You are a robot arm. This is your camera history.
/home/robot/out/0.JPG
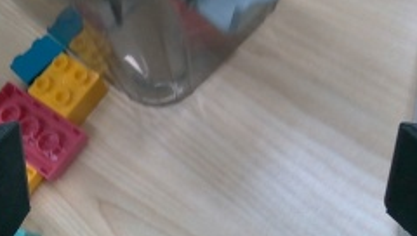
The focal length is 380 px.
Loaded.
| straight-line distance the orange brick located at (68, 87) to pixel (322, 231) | 6 inches |
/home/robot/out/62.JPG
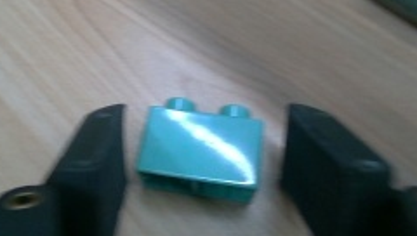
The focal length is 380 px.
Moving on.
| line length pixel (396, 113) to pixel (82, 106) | 4 inches |
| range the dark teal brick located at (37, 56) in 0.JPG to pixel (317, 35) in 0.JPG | 7 inches |
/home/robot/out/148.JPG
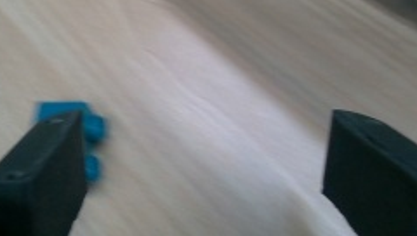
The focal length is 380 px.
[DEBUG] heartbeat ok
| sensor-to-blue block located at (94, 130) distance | 5 inches |
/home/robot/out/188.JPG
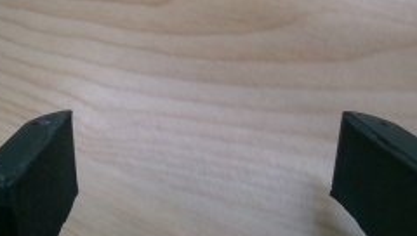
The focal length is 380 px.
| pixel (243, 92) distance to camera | 6 inches |
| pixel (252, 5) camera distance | 6 inches |
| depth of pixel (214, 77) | 6 inches |
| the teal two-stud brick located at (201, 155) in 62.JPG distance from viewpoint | 4 inches |
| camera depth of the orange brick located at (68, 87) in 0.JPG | 8 inches |
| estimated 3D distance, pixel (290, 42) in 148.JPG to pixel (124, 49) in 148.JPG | 3 inches |
